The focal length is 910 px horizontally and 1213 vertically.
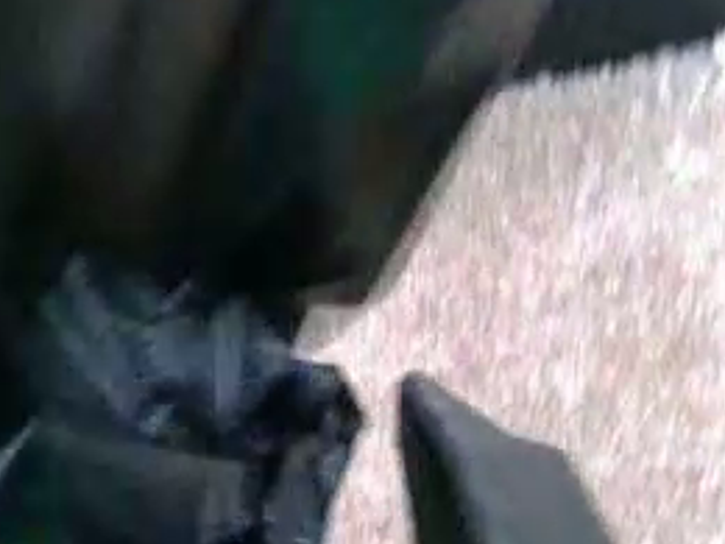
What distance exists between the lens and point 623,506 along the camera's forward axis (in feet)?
1.34

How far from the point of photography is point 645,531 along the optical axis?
15.73 inches

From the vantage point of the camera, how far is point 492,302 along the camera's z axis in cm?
47.9

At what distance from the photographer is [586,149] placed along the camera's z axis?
0.51 metres

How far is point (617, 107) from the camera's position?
0.52 m

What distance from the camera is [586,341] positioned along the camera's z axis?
17.94 inches

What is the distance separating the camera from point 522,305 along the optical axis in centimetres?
47.4

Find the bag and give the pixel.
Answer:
[163, 458]

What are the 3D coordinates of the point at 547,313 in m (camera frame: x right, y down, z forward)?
(0.090, 0.017, 0.468)

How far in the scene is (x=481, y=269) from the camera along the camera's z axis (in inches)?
19.32
